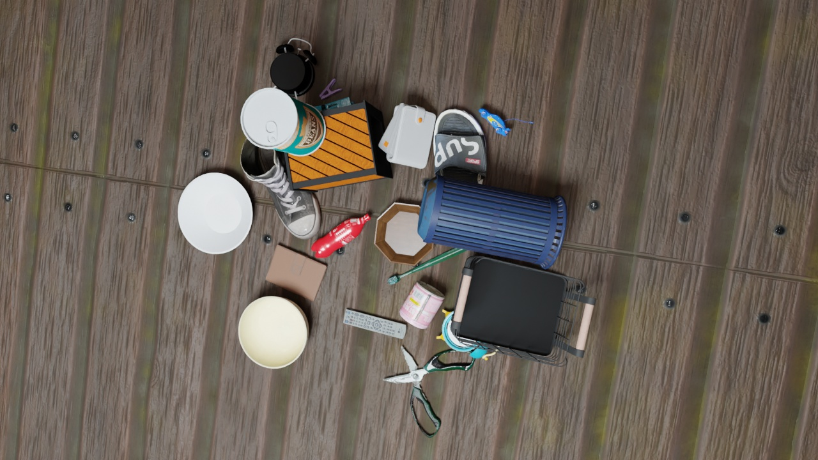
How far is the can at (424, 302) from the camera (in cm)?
118.4
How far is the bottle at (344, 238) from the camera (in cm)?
122.3
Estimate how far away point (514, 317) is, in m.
1.023
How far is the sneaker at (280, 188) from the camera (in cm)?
120.4
